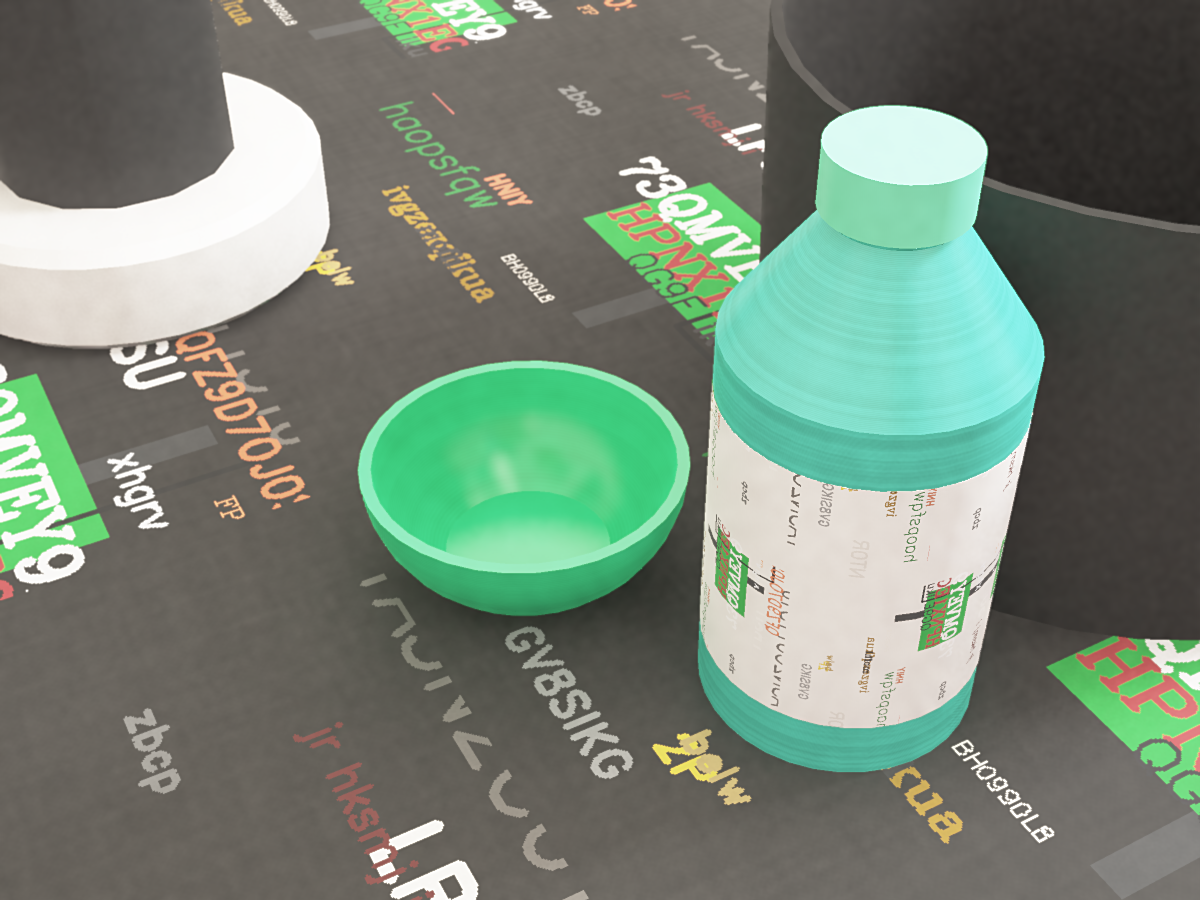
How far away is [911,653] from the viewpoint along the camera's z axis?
1.079ft

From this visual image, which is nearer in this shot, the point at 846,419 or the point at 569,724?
the point at 846,419

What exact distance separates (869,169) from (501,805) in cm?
15.9

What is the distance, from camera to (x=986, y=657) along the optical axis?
0.378 meters

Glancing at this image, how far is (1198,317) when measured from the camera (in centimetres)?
32.2

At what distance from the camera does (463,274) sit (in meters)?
0.509

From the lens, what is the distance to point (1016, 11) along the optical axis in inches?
18.96

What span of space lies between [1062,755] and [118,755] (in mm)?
213

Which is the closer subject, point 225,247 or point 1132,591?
point 1132,591

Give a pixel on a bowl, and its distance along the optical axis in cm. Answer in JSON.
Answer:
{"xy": [524, 484], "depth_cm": 42.0}

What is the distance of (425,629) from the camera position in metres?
0.386

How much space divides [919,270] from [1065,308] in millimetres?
57

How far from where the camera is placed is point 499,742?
35.8cm

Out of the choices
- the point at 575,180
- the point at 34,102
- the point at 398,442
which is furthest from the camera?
the point at 575,180

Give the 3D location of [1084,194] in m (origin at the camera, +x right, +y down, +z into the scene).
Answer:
(0.160, -0.084, 0.519)

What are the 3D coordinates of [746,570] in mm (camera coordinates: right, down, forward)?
(31, 25, 328)

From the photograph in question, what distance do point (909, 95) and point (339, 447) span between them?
206 mm

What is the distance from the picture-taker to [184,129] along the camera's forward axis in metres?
0.472
